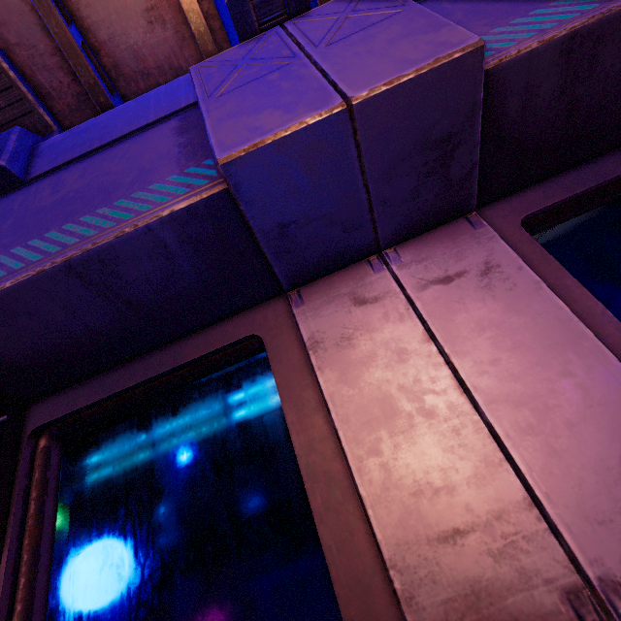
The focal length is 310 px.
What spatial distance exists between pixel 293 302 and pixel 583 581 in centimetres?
113

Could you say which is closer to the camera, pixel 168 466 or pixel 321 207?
pixel 321 207

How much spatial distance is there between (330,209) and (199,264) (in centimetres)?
58

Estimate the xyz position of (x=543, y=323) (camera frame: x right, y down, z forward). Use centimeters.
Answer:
(77, 4, 102)

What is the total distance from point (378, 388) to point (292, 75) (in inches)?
44.2

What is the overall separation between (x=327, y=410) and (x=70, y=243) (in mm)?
1130

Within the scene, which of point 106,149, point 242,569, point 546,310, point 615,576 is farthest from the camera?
point 106,149

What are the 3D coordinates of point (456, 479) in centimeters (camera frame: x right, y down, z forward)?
(41, 48, 88)

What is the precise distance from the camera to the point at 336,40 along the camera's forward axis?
3.69 ft

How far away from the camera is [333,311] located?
4.03 feet

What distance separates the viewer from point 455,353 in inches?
41.0

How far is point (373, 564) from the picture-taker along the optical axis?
0.93 metres

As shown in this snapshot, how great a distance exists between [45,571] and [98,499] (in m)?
0.29

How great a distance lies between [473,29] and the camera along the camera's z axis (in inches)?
46.8

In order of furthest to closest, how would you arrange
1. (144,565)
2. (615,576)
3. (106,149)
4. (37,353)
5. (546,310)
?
1. (106,149)
2. (37,353)
3. (144,565)
4. (546,310)
5. (615,576)

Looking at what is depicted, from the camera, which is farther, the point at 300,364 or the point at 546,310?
the point at 300,364

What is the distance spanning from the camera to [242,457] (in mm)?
1340

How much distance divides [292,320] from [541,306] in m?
0.93

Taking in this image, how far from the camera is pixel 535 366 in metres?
0.97

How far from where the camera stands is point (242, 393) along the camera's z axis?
1480mm

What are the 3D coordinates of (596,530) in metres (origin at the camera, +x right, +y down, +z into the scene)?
(0.70, 0.54, 0.76)

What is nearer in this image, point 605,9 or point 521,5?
point 605,9

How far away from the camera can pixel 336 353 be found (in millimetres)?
1144
